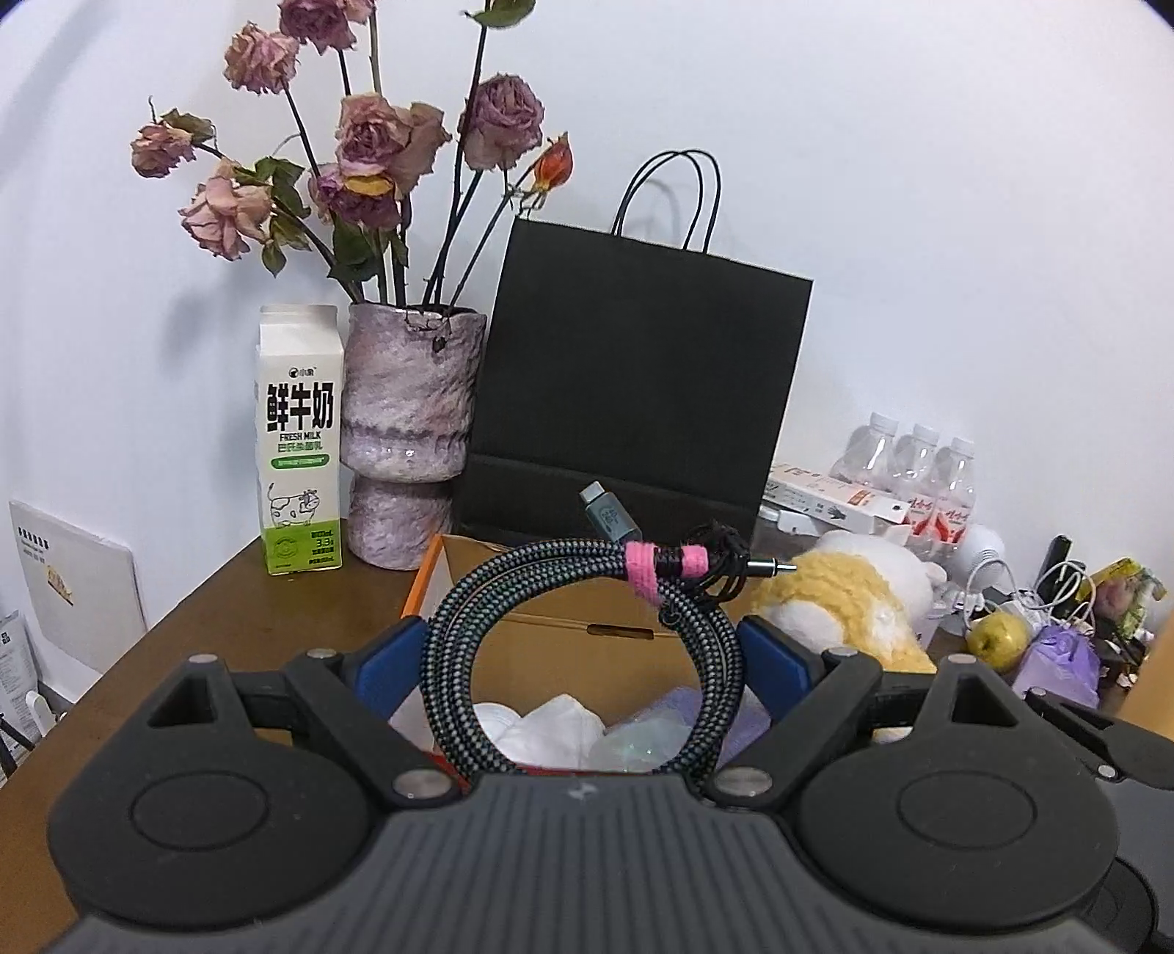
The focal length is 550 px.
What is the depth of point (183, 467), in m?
0.591
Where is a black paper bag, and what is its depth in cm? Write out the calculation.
Location: (637, 369)
Edges: (480, 372), (777, 435)
Size in the image = √((777 − 480)² + (435 − 372)²) = 304 px
True size ≈ 25.2 cm
Depth = focal length × true size ÷ size in the image = 550 × 25.2 ÷ 304 = 45.6 cm
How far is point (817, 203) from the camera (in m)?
0.483
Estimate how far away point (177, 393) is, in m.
0.560
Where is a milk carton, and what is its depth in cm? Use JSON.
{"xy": [299, 352], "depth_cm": 39.2}
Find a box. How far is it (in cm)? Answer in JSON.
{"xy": [845, 505], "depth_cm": 44.4}
